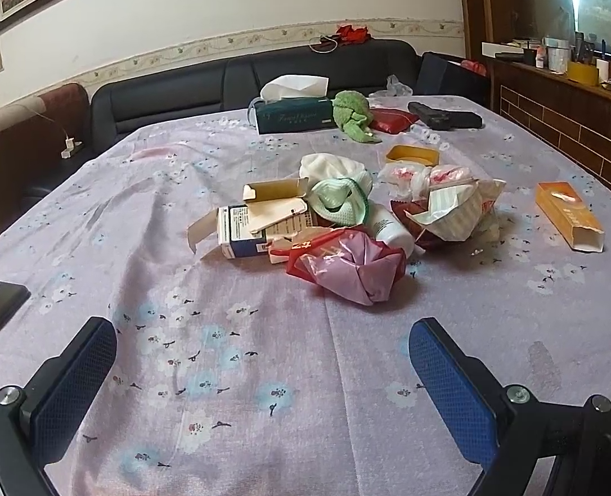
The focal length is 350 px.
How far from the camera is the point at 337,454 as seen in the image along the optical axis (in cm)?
15.3

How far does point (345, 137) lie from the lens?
55.1 cm

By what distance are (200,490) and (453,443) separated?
0.421 ft

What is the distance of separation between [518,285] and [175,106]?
1697mm

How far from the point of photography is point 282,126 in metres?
0.585

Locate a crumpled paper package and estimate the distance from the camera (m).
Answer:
(457,208), 0.231 m

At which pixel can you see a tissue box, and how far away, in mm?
(294, 112), 578 mm

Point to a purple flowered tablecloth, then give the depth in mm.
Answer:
[209,351], 214 mm

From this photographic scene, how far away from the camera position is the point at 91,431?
0.153 metres

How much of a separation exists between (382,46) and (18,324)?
5.765 feet

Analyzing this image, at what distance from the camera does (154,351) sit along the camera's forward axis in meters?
0.213

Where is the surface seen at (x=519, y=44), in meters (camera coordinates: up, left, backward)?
(0.723, -0.831, -0.943)

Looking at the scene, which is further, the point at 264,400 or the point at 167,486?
the point at 264,400

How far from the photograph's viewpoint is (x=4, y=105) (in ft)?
5.418

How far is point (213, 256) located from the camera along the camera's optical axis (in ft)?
0.972

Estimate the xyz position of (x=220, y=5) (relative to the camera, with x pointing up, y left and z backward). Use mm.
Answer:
(1284, 420, -1463)

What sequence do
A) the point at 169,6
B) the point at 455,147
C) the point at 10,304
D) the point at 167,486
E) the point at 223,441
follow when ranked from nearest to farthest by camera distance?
the point at 167,486
the point at 223,441
the point at 10,304
the point at 455,147
the point at 169,6

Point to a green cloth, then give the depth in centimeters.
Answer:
(352,112), 55.5 centimeters

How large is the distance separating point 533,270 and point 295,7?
5.850ft

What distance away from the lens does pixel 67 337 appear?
218mm

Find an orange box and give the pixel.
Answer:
(570, 216)

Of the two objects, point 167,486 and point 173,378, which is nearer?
point 167,486
